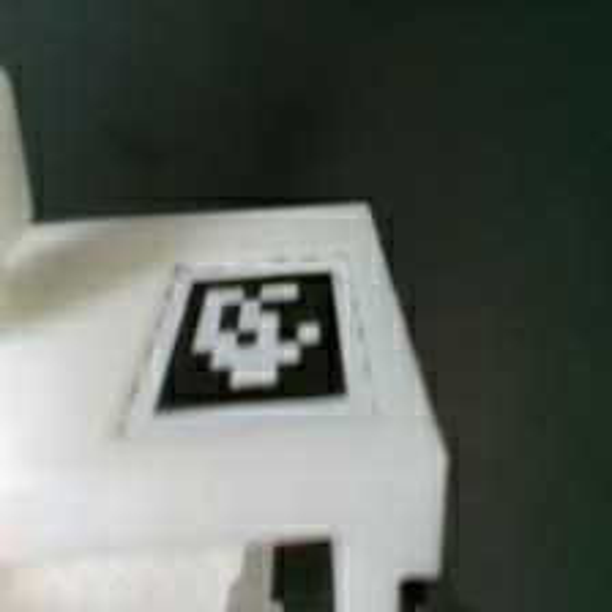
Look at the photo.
- What's the distance from my viewpoint to point (4, 42) (mm)? Number only.
= 126
